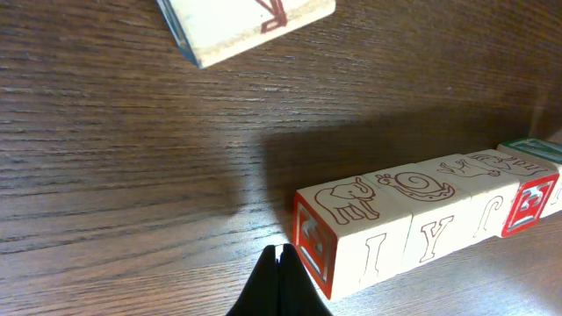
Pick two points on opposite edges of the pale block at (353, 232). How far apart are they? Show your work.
True span ≈ 3.9 cm
Edge pixels: (336, 181), (371, 285)
Apparent span = √((371 - 336)² + (285 - 181)²) = 110 px
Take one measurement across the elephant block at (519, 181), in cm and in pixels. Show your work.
True span ≈ 3.7 cm
Edge pixels: (508, 154), (537, 223)
Apparent span = √((537 - 508)² + (223 - 154)²) = 75 px
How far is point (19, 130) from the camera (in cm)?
6.9
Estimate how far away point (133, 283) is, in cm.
9.8
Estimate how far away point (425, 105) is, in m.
0.121
